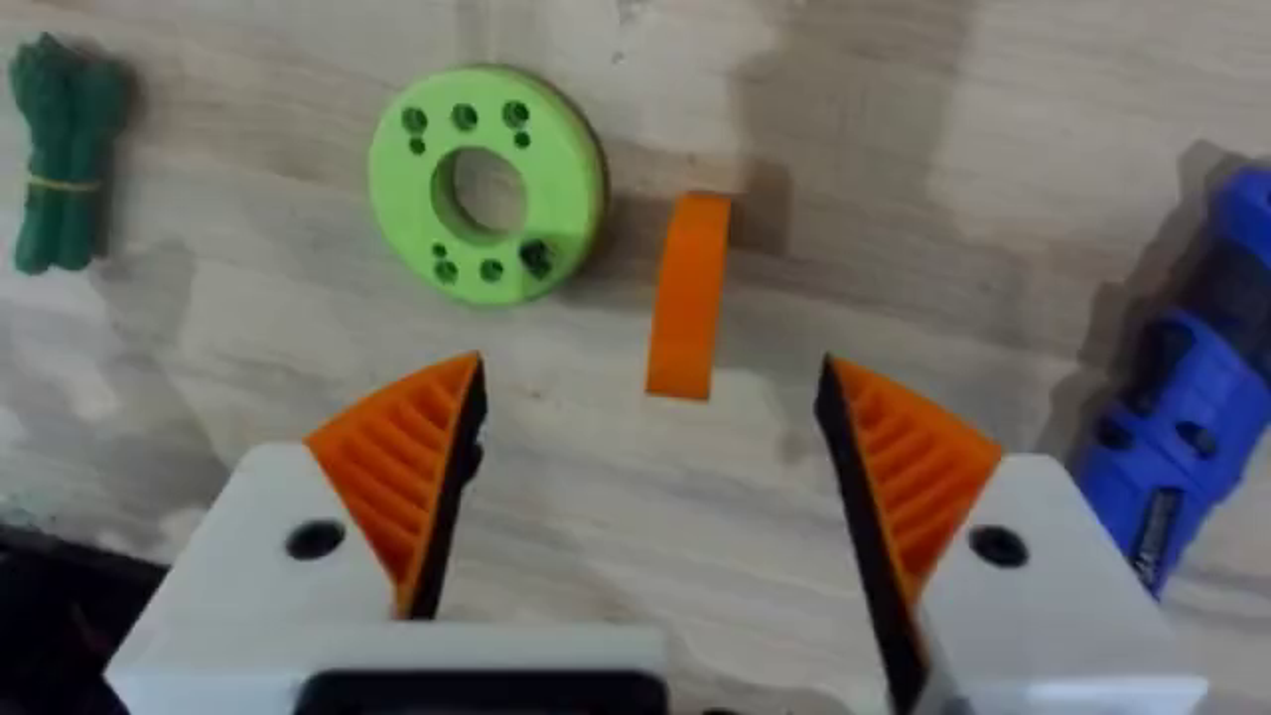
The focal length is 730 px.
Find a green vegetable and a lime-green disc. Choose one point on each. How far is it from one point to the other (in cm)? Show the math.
Green vegetable: pixel (60, 147), depth ≈ 28.3 cm
Lime-green disc: pixel (487, 183), depth ≈ 28.7 cm
Difference in the image plane ≈ 16.6 cm
Depth difference = 28.7 - 28.3 = 0.4 cm
Distance = √(difference in the image plane² + depth difference²) = √(16.6² + 0.4²) = 16.6 cm
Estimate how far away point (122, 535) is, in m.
0.414
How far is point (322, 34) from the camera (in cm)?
27.1
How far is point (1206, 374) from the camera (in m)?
0.248
